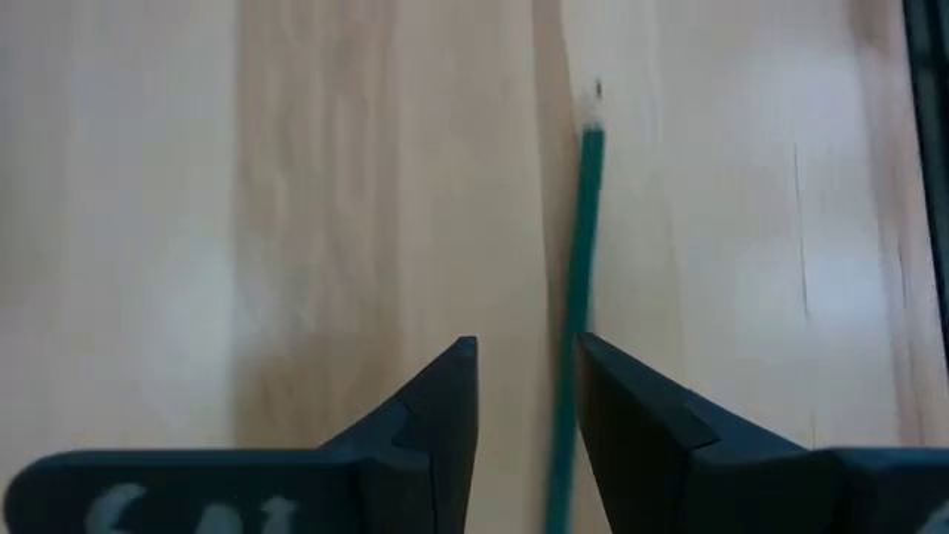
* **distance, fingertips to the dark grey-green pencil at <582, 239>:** 2.3 inches
